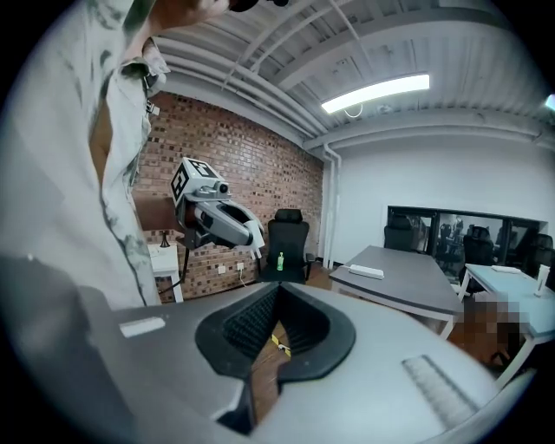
> Camera distance of the surface at (352, 112) (m)?
I'd say 1.68 metres.
> What's the straight distance from the surface at (296, 159) over to the surface at (316, 263) (m)?
2.19 metres
> ok so the surface at (178, 136) and the surface at (239, 277), which one is further away from the camera in this shot
The surface at (239, 277), I'd say.
> Need to know if the surface at (316, 263) is further from the camera than the surface at (296, 159). (Y/N)
Y
> Looking at this photo, is the surface at (196, 290) farther from the camera than the surface at (320, 169)? (Y/N)
N
> How far do you reckon the surface at (239, 277) is from the surface at (320, 169) (m)?
Roughly 2.62 metres.
> Let me check the distance from the surface at (196, 290) to the surface at (352, 112). Use m.
roughly 3.45 metres
